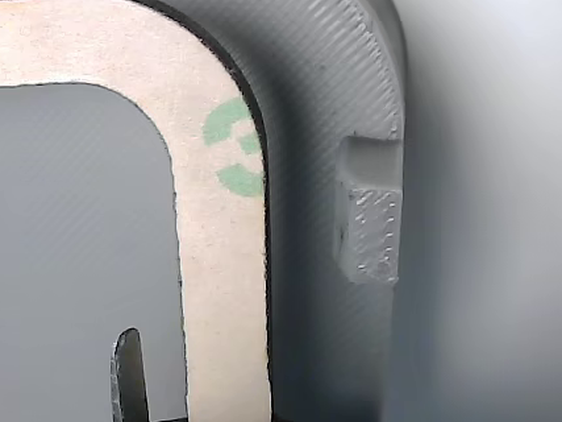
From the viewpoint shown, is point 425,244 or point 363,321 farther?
point 425,244

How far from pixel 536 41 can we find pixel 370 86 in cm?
5.9

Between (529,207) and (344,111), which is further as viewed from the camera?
(529,207)

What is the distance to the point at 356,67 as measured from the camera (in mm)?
124

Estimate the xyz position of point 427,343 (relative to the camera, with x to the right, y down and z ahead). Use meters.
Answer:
(0.031, 0.028, 0.193)

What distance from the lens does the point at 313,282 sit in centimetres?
13.7

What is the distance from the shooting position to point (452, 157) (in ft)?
0.58

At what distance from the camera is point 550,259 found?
182 millimetres

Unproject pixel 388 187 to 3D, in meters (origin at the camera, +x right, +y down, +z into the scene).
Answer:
(0.013, -0.003, 0.108)

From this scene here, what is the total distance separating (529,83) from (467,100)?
13mm

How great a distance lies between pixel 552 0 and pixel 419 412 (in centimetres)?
9.6

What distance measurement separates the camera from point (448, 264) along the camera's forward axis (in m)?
0.19

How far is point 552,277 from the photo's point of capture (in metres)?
0.18

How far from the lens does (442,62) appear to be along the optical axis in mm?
171

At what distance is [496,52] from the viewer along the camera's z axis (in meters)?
0.17

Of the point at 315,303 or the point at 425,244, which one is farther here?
the point at 425,244

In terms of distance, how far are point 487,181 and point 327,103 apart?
0.06 metres

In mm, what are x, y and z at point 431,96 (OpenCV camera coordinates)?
(29, -22, 174)

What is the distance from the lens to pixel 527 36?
0.548 ft

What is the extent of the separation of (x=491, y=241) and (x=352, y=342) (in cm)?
5.7
